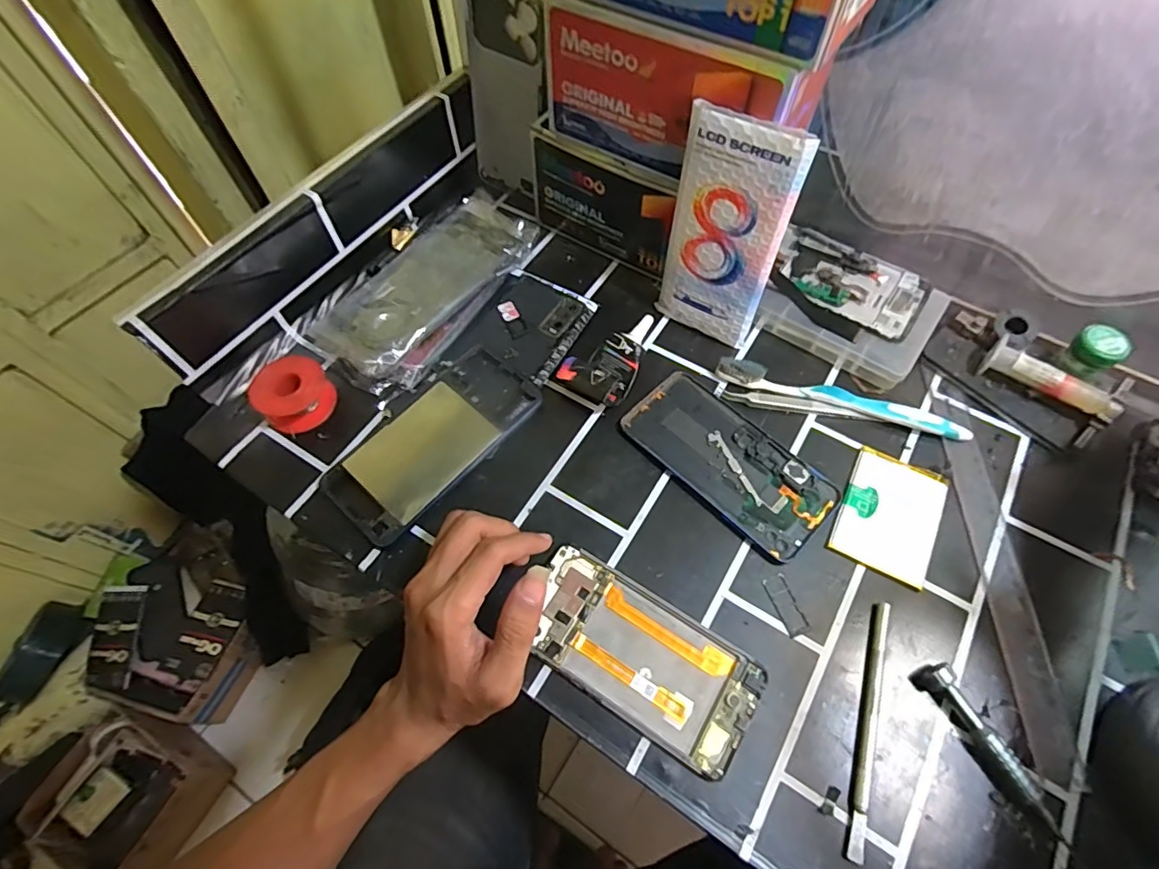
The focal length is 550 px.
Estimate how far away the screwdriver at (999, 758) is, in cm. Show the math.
Opposite edges: (922, 666), (1071, 850)
True span across the line of sight ≈ 13.3 cm
Span in pixels = √((1071 - 922)² + (850 - 666)²) = 237 px
Depth = focal length × true span / span in pixels = 550 × 13.3 / 237 = 30.9 cm
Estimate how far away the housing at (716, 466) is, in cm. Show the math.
Opposite edges: (649, 392), (815, 531)
True span across the line of sight ≈ 15.8 cm
Span in pixels = √((815 - 649)² + (531 - 392)²) = 217 px
Depth = focal length × true span / span in pixels = 550 × 15.8 / 217 = 40.0 cm
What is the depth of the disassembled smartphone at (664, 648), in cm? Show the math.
Opposite edges: (546, 584), (746, 729)
True span across the line of sight ≈ 15.2 cm
Span in pixels = √((746 - 546)² + (729 - 584)²) = 247 px
Depth = focal length × true span / span in pixels = 550 × 15.2 / 247 = 33.8 cm
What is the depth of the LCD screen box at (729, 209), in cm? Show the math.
Opposite edges: (758, 119), (695, 330)
True span across the line of sight ≈ 16.0 cm
Span in pixels = √((758 - 695)² + (330 - 119)²) = 220 px
Depth = focal length × true span / span in pixels = 550 × 16.0 / 220 = 40.0 cm
